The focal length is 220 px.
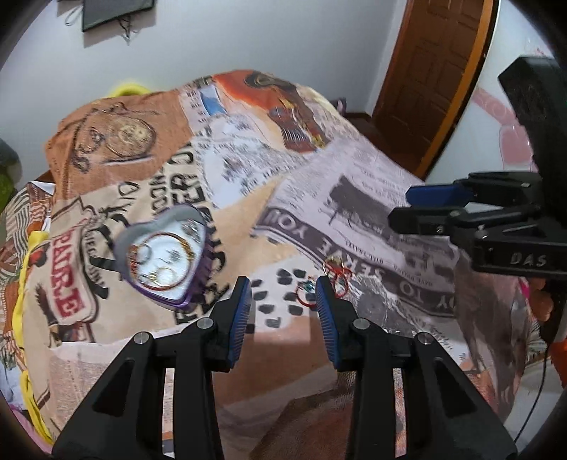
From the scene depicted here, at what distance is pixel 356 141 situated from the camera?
1.260 ft

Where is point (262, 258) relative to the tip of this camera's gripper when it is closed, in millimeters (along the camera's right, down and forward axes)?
(-17, -10, 42)

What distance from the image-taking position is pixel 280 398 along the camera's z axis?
10.1 centimetres

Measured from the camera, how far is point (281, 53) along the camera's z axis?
43.19 inches

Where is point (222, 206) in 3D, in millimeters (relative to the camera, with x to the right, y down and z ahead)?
(-72, -24, 244)

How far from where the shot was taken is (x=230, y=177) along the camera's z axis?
27.1 cm

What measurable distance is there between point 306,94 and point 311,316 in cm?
60.3

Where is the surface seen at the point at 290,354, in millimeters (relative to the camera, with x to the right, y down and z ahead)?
(4, 82, 125)

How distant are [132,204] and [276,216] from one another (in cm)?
18.0

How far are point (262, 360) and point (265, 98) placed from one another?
58.3 centimetres

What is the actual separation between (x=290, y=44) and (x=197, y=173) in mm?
1393

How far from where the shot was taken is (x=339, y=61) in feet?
4.330

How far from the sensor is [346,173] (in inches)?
10.99

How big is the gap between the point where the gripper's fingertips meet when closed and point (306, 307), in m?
0.034

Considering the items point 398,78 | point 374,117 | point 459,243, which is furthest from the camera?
point 374,117

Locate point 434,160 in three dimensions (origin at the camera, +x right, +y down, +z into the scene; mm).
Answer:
(846, -379, 972)

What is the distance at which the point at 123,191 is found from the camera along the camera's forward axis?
320mm

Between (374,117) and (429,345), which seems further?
(374,117)

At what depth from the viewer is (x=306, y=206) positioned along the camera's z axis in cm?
21.6

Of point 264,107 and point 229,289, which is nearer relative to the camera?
point 229,289

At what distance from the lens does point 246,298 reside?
10.6 cm

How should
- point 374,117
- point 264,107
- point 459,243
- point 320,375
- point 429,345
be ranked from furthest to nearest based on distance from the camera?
1. point 374,117
2. point 264,107
3. point 320,375
4. point 459,243
5. point 429,345

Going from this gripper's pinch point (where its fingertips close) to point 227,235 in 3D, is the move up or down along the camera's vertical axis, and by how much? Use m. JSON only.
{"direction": "up", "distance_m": 0.027}

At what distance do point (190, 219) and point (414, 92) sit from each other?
78.87 inches

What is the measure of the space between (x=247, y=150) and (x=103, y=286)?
11.20 inches

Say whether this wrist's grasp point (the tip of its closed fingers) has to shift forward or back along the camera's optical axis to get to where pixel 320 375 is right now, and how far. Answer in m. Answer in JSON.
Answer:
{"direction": "back", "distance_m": 0.018}

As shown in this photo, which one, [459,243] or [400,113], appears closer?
[459,243]
